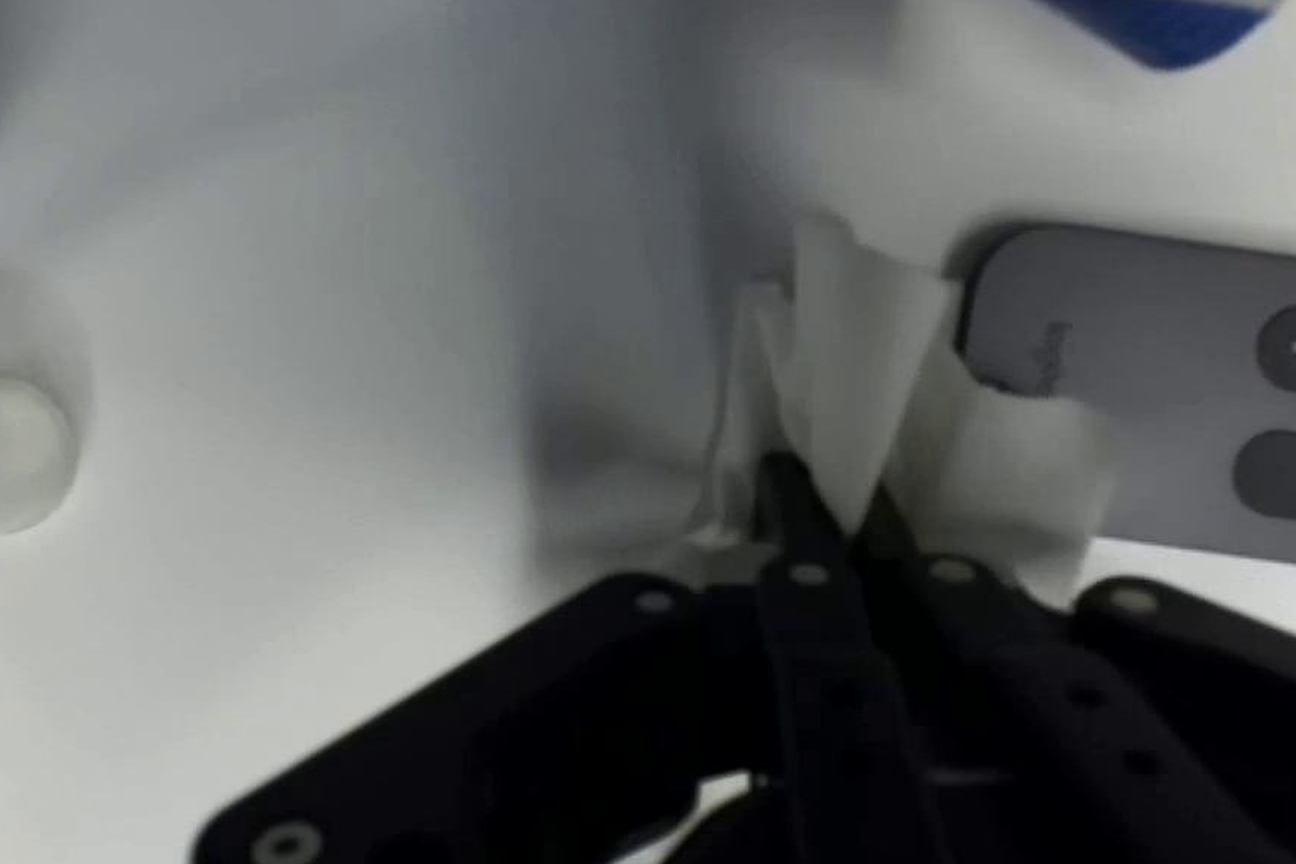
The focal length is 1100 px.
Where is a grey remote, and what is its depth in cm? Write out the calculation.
Position in the image: (1278, 404)
Endpoints: (1247, 555), (1290, 257)
Span in the image = sqrt((1290 - 1247)^2 + (555 - 257)^2) = 301 px
Physical span ≈ 4.5 cm
Distance = focal length * physical span / span in the image = 1100 * 4.5 / 301 = 16.4 cm
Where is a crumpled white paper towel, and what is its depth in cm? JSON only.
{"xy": [855, 342], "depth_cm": 16.2}
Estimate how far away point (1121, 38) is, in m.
0.117
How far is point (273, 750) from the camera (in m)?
0.181
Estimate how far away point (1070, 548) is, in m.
0.168
